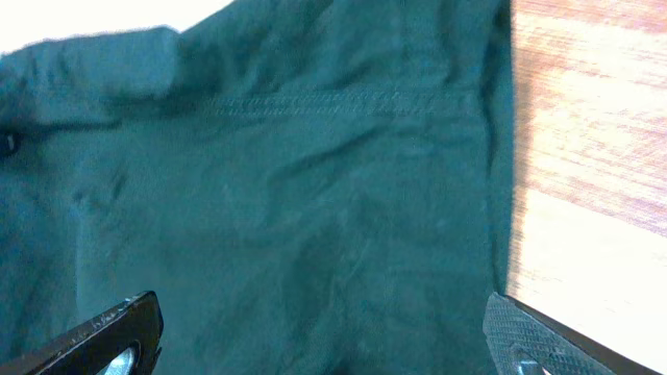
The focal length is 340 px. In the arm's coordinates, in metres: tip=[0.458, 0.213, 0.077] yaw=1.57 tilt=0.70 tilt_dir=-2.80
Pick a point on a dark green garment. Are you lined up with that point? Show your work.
Dark green garment: at (257, 170)
Where the gripper would land if lowered vertically: (376, 289)
Gap right in the image ≈ -0.072 m
Gap up in the image ≈ 0.070 m
Image right, in the arm's axes = (cos(yaw), sin(yaw)) = (cos(1.57), sin(1.57)) = (0.001, 1.000)
Image up, in the arm's axes = (-sin(yaw), cos(yaw)) = (-1.000, 0.001)
Move = gap right · image right + gap up · image up = -0.072 · (0.001, 1.000) + 0.070 · (-1.000, 0.001) = (-0.070, -0.072) m
New position = tip + move = (0.458, 0.213) + (-0.070, -0.072) = (0.388, 0.141) m
Distance to move = √((-0.070)² + (-0.072)²) = 0.100 m
Lined up (within 0.02 m)? 0.100 ≥ 0.02, so no
